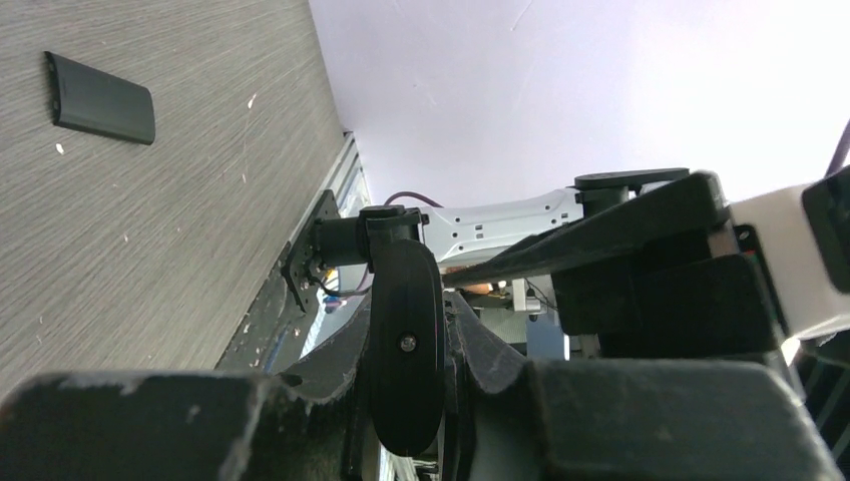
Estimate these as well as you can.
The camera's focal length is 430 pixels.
narrower than 30 millimetres, the remote end-on?
A. Yes
B. No

A

Looking at this photo, what's the depth of the remote end-on?
A. 159 millimetres
B. 31 millimetres
C. 54 millimetres
D. 92 millimetres

D

I'd like the real length of the remote end-on, please.
A. 46 millimetres
B. 188 millimetres
C. 23 millimetres
D. 93 millimetres

A

